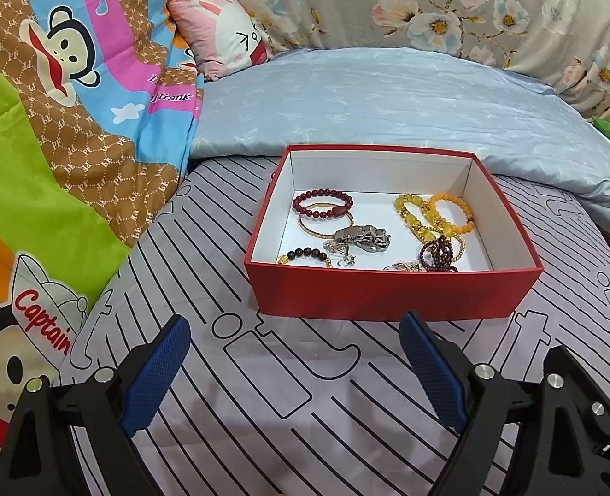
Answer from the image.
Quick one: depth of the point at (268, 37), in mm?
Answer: 896 mm.
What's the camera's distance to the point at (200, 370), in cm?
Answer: 19.8 cm.
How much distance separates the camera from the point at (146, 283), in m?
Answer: 0.259 m.
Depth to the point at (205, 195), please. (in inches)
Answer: 14.2 in.
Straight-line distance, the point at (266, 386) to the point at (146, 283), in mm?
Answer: 166 mm.
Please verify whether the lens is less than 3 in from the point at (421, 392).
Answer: No.
